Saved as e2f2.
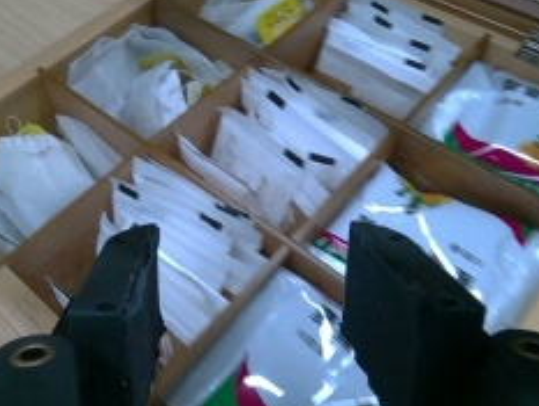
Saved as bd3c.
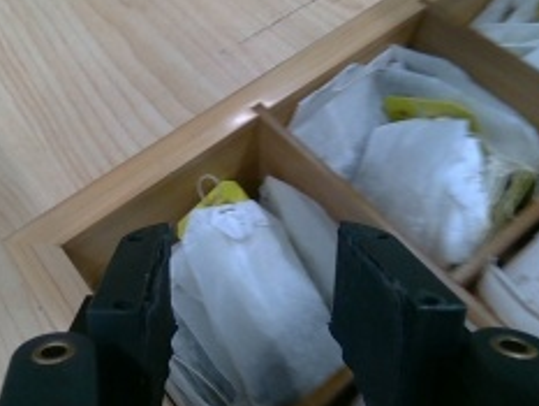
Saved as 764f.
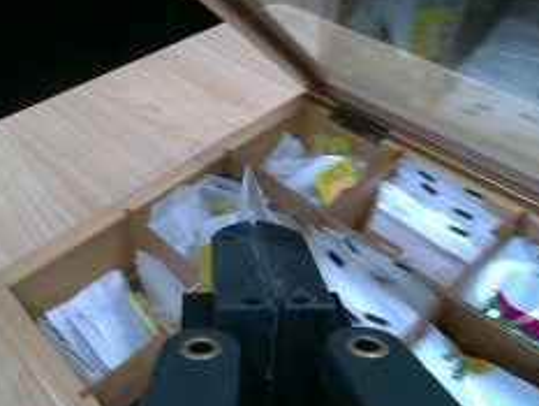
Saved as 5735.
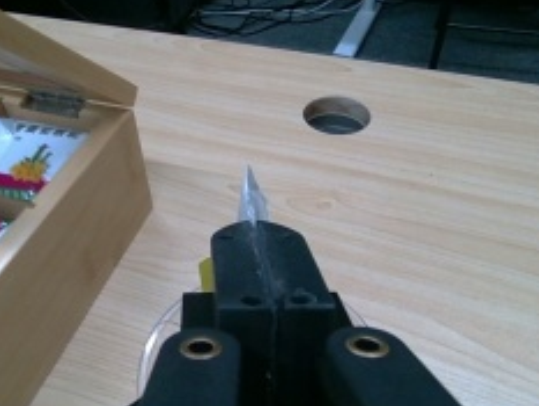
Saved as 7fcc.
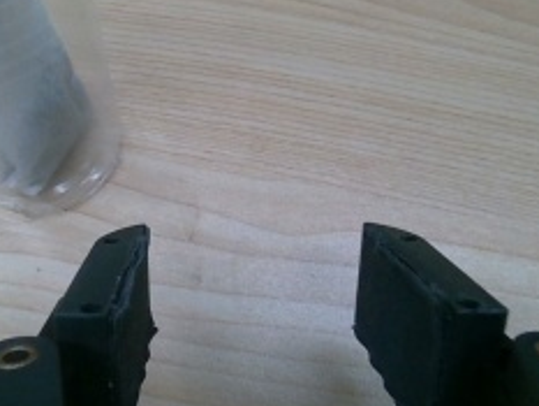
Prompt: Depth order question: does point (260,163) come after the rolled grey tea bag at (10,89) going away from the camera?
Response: yep

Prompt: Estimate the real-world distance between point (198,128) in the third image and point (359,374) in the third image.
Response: About 37.6 cm apart.

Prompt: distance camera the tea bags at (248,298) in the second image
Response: 13.8 cm, roughly.

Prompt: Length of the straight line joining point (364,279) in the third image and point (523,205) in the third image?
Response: The distance is about 9.7 cm.

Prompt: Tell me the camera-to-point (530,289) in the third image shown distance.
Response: 23.8 cm from the camera.

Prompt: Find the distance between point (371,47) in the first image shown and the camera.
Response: Approximately 24.2 cm.

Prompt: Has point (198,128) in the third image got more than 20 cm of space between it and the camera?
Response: yep

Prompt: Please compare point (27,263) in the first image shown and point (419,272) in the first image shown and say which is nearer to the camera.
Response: Looks like point (419,272) in the first image shown.

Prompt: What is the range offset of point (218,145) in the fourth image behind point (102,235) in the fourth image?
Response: Estimated 10.4 cm.

